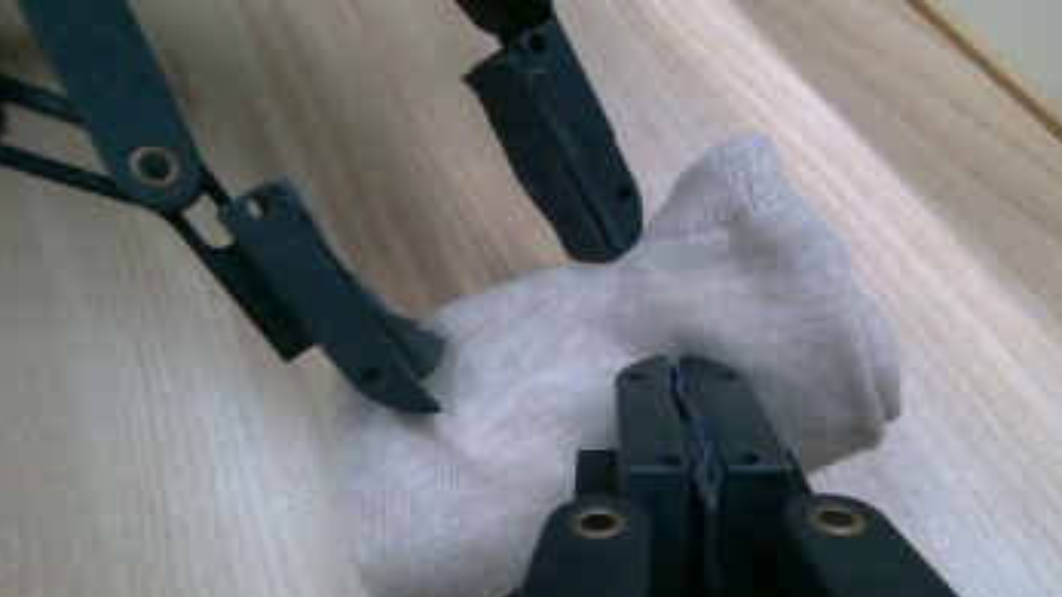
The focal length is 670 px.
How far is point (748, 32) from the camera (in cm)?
18.0
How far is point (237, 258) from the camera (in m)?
0.092
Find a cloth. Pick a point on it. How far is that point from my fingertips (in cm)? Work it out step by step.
Where the fingertips would meet: pixel (669, 405), depth ≈ 11.2 cm
Cloth: pixel (732, 292), depth ≈ 9.1 cm
Forward = object depth − fingertip depth = 9.1 − 11.2 = -2.1 cm
Right of the fingertips ≈ 0.7 cm
Down from the fingertips ≈ -1.7 cm
Distance = √(forward² + right² + down²) = √((-2.1)² + 0.7² + (-1.7)²) = 2.8 cm
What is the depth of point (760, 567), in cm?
6.8
